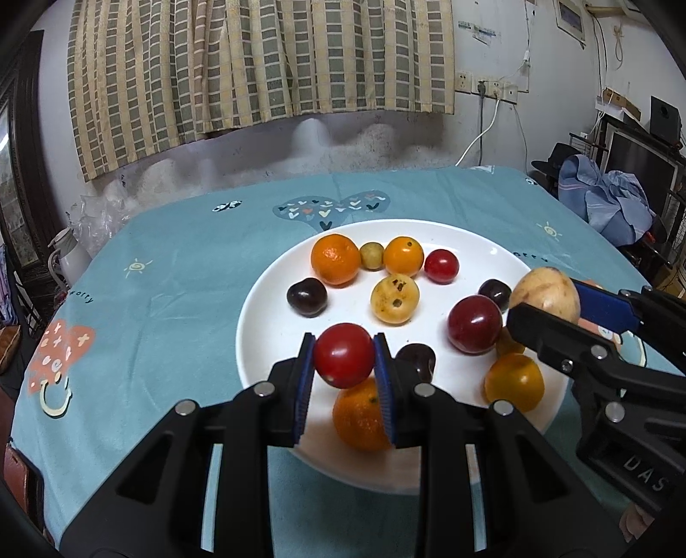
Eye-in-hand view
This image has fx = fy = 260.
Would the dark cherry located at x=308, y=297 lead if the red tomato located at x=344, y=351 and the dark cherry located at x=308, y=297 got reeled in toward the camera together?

No

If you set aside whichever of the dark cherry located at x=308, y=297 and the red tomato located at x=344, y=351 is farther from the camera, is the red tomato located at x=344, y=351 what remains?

Yes

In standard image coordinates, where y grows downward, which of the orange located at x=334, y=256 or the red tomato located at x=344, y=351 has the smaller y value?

The orange

